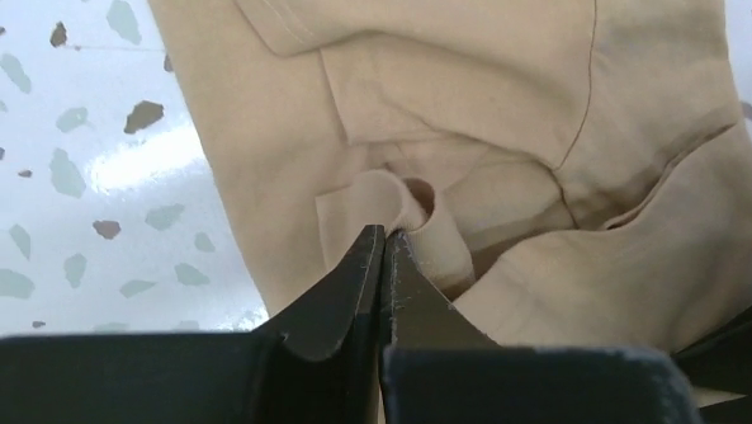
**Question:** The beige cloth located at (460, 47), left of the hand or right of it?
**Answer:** right

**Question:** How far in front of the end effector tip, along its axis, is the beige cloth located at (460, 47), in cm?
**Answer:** 9.3

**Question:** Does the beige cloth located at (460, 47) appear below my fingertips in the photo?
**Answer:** no

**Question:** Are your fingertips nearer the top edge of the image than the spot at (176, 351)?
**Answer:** yes

